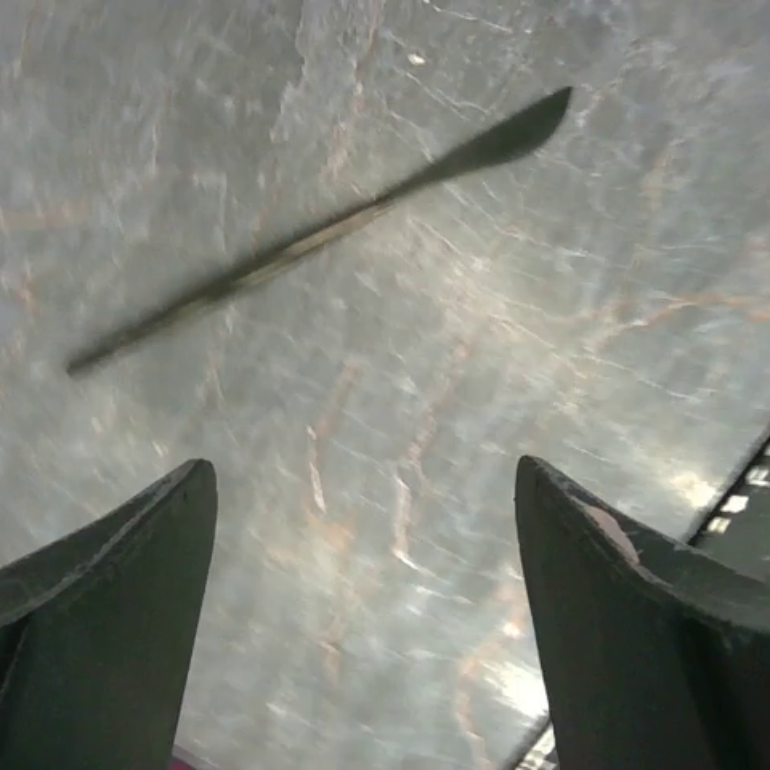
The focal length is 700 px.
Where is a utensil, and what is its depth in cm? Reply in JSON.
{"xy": [323, 238], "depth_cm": 25.3}
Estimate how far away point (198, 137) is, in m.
0.24
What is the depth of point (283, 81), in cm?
24.0
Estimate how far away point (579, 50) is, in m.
0.26
